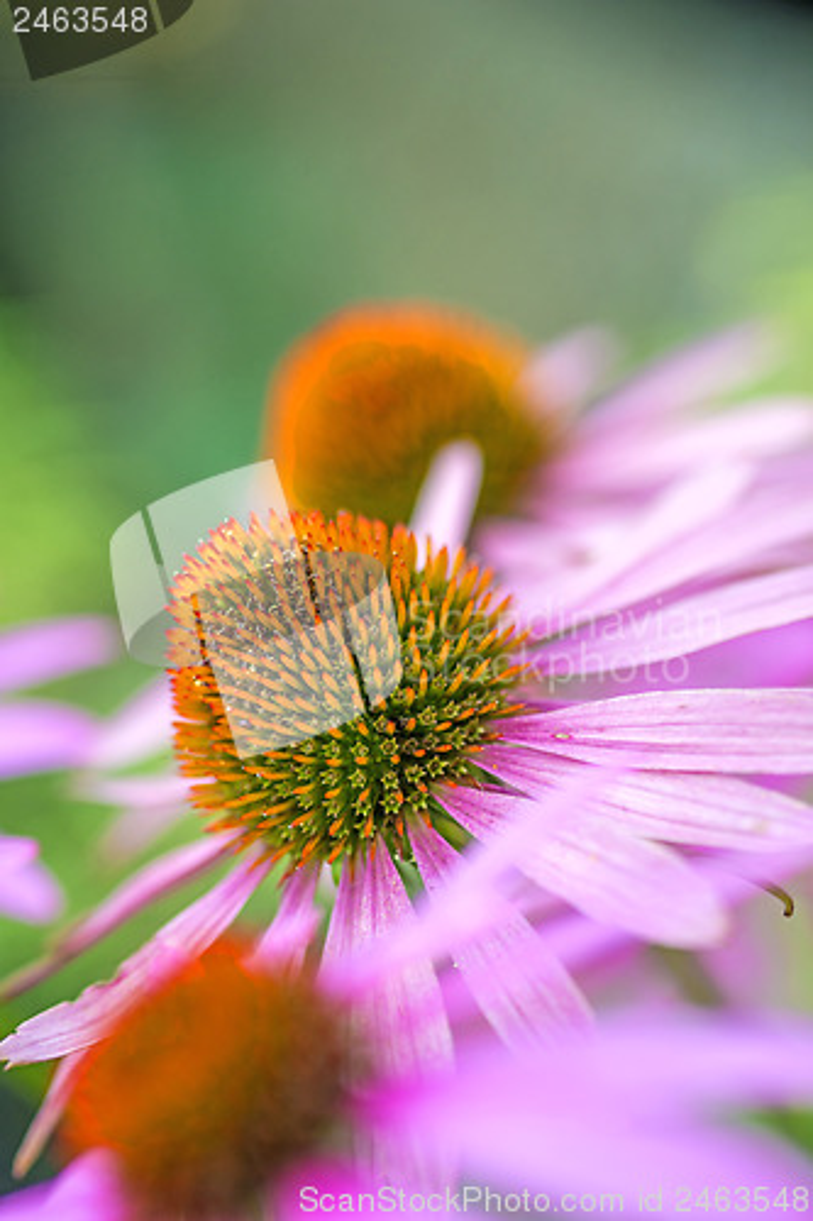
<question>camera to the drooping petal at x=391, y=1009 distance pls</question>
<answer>Estimated at 16.5 cm.</answer>
